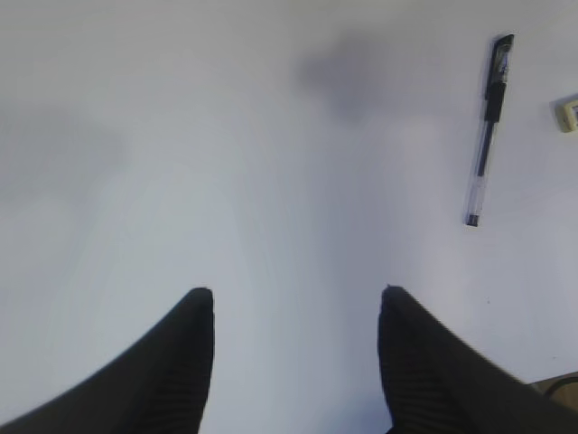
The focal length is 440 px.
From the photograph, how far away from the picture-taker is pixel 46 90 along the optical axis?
1.074 ft

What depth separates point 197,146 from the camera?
33.7 centimetres

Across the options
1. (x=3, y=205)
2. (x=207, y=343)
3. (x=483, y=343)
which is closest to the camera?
(x=207, y=343)

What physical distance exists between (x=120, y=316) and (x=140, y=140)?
0.132m

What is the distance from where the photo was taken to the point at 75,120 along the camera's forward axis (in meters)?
0.330

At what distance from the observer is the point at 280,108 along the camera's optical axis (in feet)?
1.122

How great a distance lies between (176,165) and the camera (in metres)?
0.337

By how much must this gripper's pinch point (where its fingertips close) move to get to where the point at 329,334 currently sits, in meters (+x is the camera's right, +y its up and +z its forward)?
(0.029, -0.072, 0.228)

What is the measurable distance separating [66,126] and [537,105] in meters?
0.365

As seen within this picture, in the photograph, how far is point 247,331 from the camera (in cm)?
34.4

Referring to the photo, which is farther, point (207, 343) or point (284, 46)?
point (284, 46)

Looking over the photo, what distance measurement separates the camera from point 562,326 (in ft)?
1.198

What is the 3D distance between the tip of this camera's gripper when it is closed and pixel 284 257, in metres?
0.225

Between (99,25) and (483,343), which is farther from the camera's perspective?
(483,343)

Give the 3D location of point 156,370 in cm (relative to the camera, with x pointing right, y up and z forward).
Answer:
(-2.4, -3.0, 7.9)

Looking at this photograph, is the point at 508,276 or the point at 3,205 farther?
the point at 508,276

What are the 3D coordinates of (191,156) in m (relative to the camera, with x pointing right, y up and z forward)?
(-0.074, 0.034, 0.337)

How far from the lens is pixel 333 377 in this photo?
350 mm

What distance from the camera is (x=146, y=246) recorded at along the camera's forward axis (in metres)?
0.336

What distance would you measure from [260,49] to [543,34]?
22.6cm

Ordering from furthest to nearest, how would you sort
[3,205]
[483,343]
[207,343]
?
[483,343]
[3,205]
[207,343]

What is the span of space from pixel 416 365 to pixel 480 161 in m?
0.301

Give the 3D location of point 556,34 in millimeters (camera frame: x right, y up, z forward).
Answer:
(214, 134, 359)

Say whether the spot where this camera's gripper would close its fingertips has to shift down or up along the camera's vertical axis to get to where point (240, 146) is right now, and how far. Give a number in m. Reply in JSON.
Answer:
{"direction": "up", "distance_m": 0.075}

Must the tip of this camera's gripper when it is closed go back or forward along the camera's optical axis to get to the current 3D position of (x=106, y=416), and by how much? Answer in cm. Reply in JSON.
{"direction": "back", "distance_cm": 5.5}

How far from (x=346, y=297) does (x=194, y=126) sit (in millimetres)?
177
